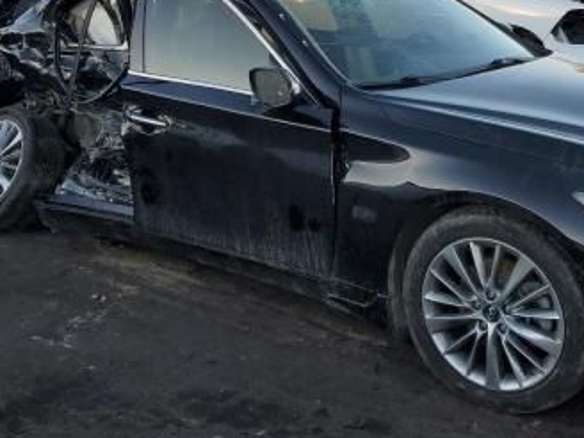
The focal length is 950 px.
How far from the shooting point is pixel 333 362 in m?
3.93

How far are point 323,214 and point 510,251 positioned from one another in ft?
2.79

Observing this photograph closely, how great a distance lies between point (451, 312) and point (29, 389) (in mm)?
1660

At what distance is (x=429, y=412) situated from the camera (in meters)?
3.49

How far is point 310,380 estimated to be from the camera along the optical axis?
3.79 meters

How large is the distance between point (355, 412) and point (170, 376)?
804 mm

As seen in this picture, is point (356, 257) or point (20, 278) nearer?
point (356, 257)

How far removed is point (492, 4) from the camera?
28.2 ft

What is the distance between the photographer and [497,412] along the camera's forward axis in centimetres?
344

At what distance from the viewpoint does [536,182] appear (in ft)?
10.6

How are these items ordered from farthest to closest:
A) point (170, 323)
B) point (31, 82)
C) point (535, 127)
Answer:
point (31, 82) → point (170, 323) → point (535, 127)

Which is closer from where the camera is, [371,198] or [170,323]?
[371,198]

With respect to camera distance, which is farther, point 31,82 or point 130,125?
point 31,82

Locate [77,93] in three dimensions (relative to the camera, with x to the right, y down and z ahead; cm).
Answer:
(-114, -68, 517)

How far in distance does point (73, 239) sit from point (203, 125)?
5.52ft

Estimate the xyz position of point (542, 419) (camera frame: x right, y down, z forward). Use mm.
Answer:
(895, 717, 3391)

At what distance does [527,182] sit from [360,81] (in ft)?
3.24

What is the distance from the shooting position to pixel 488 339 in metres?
3.44

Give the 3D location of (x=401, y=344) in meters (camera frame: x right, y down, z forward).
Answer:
(0.44, 0.50, 3.82)

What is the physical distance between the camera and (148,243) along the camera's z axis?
4.70 m

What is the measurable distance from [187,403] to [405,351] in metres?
0.92

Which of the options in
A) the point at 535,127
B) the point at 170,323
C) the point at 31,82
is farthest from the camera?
the point at 31,82

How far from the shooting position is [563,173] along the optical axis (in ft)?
10.5
